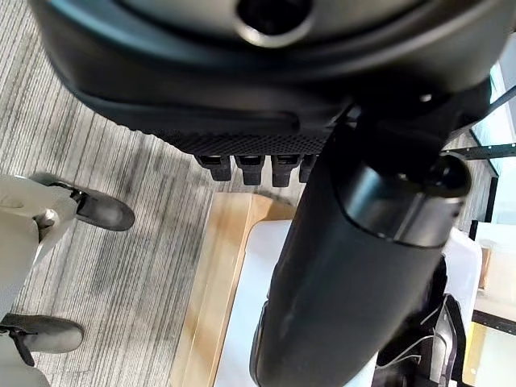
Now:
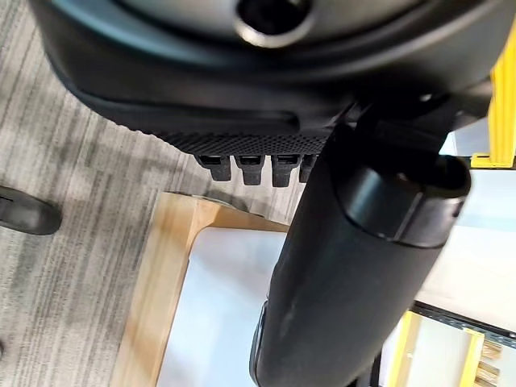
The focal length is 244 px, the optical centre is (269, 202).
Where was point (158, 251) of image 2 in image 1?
[214, 247]
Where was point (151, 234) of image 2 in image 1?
[207, 231]
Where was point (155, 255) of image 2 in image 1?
[211, 251]
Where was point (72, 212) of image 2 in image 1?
[143, 211]
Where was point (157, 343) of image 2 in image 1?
[216, 333]
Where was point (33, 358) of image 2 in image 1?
[107, 343]
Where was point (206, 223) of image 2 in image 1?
[260, 218]
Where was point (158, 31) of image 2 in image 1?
on the gripper
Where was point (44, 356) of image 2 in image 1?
[116, 342]
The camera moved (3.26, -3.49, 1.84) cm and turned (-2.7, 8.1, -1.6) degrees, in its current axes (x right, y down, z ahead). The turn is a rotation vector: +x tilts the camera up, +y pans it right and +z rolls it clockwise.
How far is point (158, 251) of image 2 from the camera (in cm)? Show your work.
Same point in image 1: (214, 247)
Lens distortion: small
Corrected for the turn = (214, 247) rotated by (2.7, -8.1, 1.6) degrees = (176, 235)
Disparity in x = 176 - 158 = 18 px
Pixels from centre = 176 - 269 = -93 px
Depth = (focal length * move right - pixels from centre * move ahead) / disparity = (244 * 3.26 - (-93) * 1.84) / 18 = (795.44 - (-171.12)) / 18 = 966.56 / 18 = 53.7 cm
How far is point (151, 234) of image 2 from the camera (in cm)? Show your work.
Same point in image 1: (207, 231)
Lens distortion: small
Corrected for the turn = (207, 231) rotated by (2.7, -8.1, 1.6) degrees = (168, 218)
Disparity in x = 168 - 151 = 17 px
Pixels from centre = 168 - 269 = -101 px
Depth = (focal length * move right - pixels from centre * move ahead) / disparity = (244 * 3.26 - (-101) * 1.84) / 17 = (795.44 - (-185.84)) / 17 = 981.28 / 17 = 57.7 cm
